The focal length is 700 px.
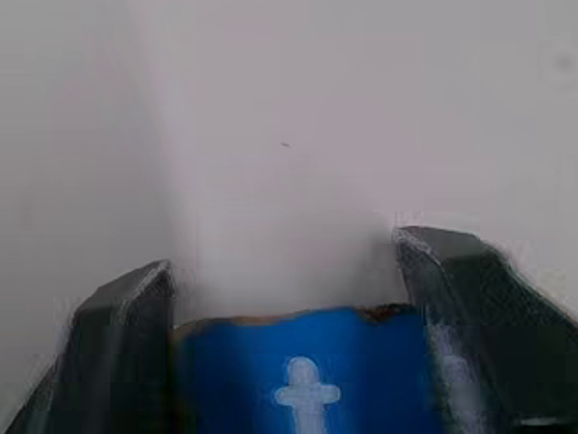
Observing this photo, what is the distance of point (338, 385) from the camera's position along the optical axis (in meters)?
0.094

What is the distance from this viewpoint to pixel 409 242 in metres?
0.100

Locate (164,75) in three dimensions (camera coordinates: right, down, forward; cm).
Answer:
(-2.3, -2.6, 12.7)

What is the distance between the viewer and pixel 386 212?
4.57 inches

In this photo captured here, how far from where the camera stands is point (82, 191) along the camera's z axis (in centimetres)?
11.5

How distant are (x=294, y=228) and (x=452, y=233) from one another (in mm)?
27

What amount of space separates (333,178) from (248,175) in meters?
0.014

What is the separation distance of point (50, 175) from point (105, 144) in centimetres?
1.1

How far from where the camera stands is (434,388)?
0.304 feet

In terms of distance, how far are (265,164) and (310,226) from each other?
1.4 cm

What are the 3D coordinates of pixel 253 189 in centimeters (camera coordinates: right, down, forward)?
(-0.6, -0.5, 11.7)

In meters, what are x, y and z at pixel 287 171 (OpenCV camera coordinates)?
(-0.001, -0.008, 0.119)

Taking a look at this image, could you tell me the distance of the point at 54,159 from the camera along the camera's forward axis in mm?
118

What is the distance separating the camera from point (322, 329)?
9.7cm

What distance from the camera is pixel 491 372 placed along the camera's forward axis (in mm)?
72

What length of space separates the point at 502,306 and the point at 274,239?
4.3cm

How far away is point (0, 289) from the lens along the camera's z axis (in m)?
0.106
